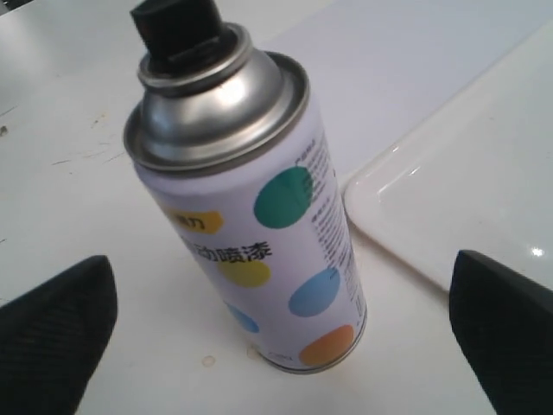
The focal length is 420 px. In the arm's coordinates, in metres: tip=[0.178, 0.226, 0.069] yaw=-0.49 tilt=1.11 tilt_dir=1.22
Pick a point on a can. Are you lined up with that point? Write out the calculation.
Can: at (258, 233)
Going straight down, the gripper lands at: (329, 407)
Gap right in the picture ≈ -0.005 m
Gap up in the picture ≈ 0.019 m
Picture right, in the arm's axes = (cos(yaw), sin(yaw)) = (cos(-0.49), sin(-0.49)) = (0.882, -0.471)
Picture up, in the arm's axes = (-sin(yaw), cos(yaw)) = (0.471, 0.882)
Move = gap right × picture right + gap up × picture up = -0.005 × (0.882, -0.471) + 0.019 × (0.471, 0.882) = (0.005, 0.019) m
Target = tip + move = (0.178, 0.226) + (0.005, 0.019) = (0.183, 0.245) m
Distance to move = √(0.005² + 0.019²) = 0.01965 m
Lined up (within 0.02 m)? 0.01965 < 0.02, so yes
